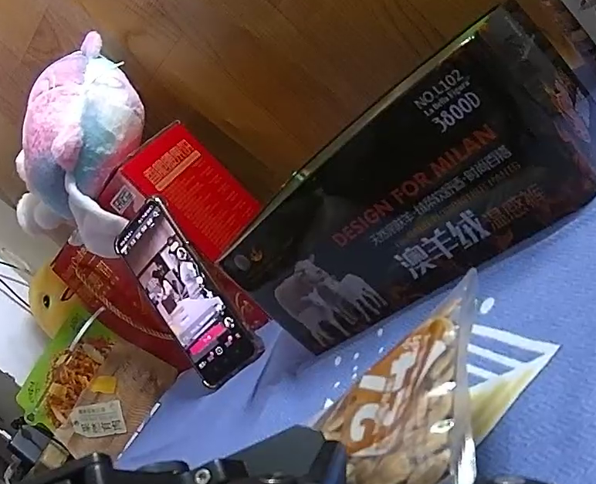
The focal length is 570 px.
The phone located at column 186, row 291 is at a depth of 18.7 in.
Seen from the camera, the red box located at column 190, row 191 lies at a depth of 20.4 in.
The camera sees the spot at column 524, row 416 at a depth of 6.1 in.
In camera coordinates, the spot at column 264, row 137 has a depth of 22.2 in.
